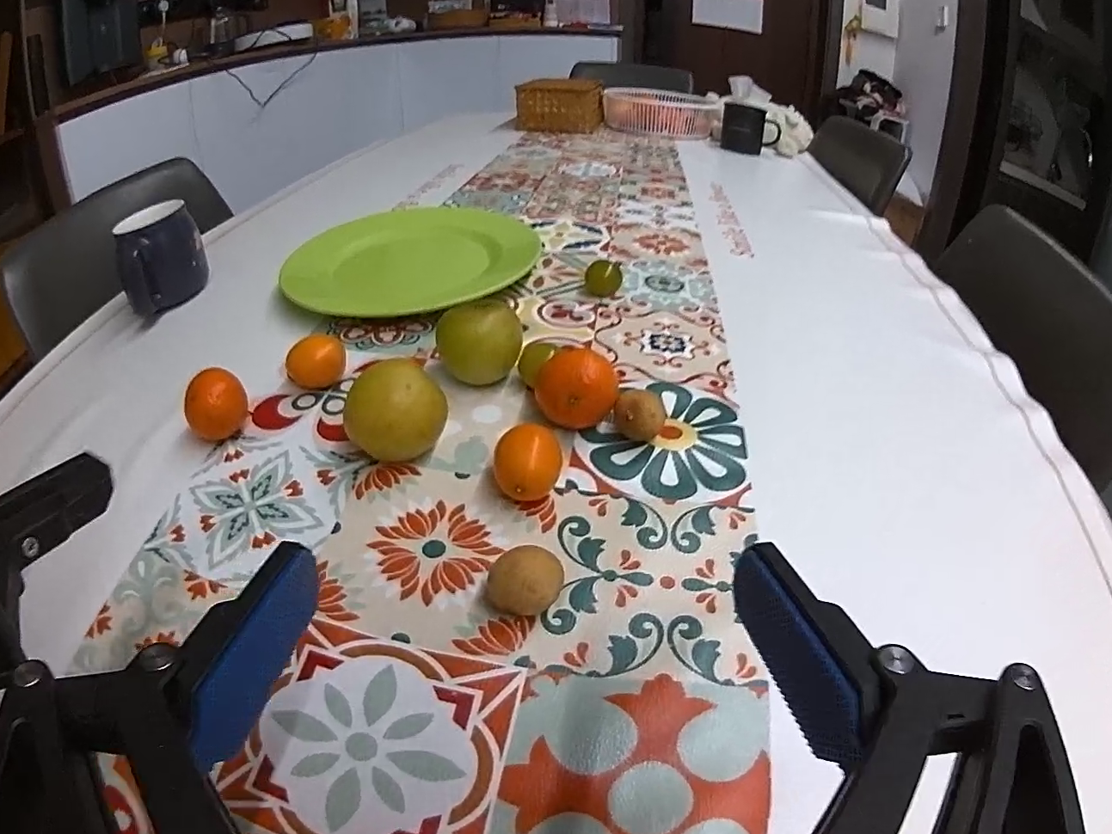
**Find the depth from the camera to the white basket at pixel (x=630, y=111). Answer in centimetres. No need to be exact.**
96 centimetres

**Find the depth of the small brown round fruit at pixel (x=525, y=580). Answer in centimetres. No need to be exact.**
18 centimetres

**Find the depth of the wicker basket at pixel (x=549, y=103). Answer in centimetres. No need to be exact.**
93 centimetres

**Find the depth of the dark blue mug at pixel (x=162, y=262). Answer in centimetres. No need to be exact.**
38 centimetres

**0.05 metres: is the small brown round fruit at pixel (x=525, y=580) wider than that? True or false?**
False

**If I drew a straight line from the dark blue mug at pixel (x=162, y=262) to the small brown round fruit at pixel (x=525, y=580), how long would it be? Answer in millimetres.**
418 millimetres

